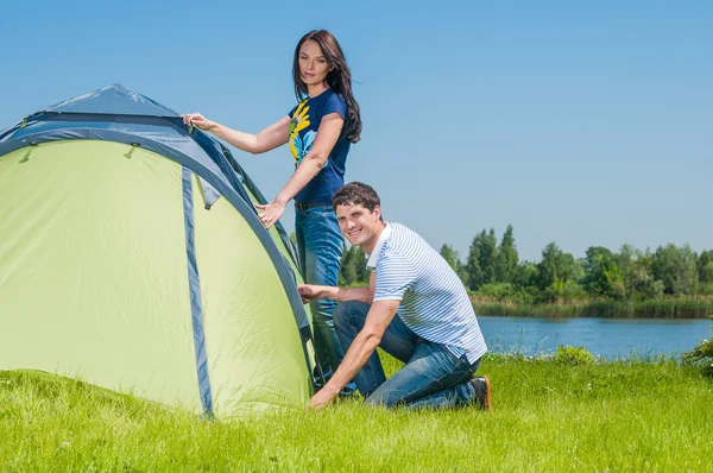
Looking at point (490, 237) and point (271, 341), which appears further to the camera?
point (490, 237)

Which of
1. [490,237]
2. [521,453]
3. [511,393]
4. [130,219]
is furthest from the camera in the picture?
[490,237]

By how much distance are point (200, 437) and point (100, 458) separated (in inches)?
19.8

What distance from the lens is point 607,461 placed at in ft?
12.3

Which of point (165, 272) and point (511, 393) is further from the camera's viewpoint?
point (511, 393)

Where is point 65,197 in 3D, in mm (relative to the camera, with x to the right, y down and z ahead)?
(-1684, -224, 4645)

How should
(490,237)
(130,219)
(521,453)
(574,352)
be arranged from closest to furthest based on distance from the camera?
(521,453) → (130,219) → (574,352) → (490,237)

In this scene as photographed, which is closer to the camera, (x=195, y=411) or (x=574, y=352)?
(x=195, y=411)

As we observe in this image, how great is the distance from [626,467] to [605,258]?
5492cm

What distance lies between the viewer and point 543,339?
980cm

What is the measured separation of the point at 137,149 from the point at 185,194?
0.43 m

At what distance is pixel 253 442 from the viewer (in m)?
3.66

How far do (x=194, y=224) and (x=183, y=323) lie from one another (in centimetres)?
63

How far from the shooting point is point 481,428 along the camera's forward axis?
4379mm

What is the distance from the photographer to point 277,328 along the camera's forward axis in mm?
4711

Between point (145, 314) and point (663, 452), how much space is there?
108 inches

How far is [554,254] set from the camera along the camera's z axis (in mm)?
46938

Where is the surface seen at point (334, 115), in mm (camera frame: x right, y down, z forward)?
(-134, -736, 4891)

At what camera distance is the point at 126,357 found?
164 inches

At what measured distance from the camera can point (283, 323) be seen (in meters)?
4.77

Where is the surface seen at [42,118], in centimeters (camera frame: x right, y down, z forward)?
(-203, -76, 517)

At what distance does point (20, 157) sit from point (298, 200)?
1726 mm

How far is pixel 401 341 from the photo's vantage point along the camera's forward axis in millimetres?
4852
